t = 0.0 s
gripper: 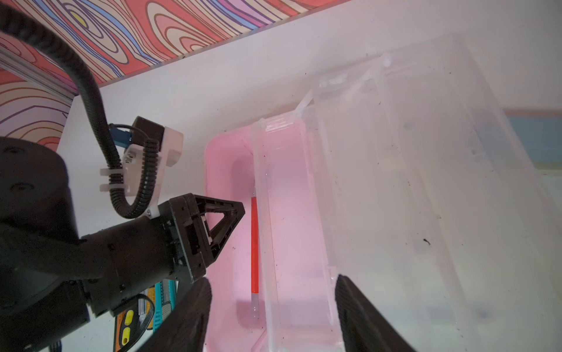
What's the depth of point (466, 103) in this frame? 271 millimetres
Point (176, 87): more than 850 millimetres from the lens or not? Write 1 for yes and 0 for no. 0
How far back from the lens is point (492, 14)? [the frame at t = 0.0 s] 295 millimetres
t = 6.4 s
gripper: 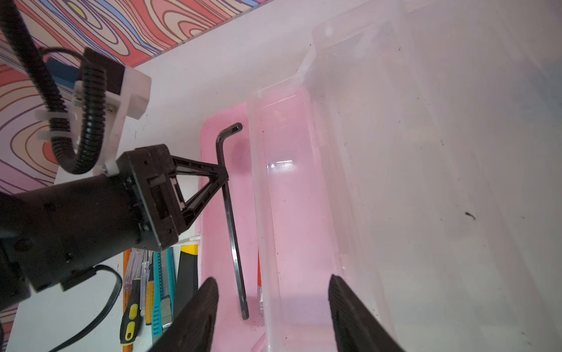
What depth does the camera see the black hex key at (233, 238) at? 235 millimetres
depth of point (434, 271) 197 millimetres
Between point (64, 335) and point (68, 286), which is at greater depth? point (64, 335)
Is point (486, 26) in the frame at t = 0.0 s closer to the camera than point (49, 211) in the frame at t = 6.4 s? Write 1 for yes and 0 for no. 0
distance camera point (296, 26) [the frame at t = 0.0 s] 413 millimetres
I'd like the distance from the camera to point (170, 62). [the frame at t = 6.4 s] 482 millimetres
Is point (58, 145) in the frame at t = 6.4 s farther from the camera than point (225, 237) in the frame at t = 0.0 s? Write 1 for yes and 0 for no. 0
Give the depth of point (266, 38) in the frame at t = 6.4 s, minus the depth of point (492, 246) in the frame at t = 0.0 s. 156 millimetres
